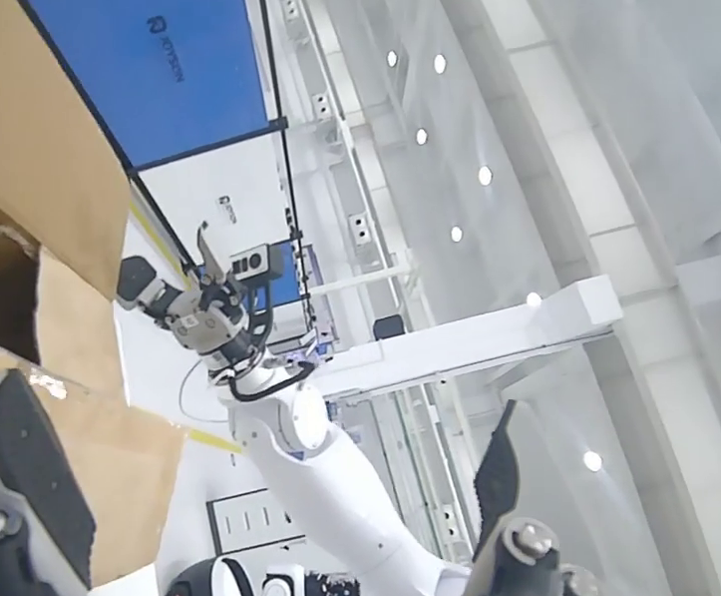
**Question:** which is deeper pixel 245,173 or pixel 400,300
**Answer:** Pixel 400,300

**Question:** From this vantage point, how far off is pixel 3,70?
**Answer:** Approx. 0.27 metres

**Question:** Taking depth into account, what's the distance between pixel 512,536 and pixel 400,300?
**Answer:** Approx. 7.23 metres

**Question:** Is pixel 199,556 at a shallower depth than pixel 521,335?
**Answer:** Yes

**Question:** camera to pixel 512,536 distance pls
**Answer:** Approx. 0.08 metres

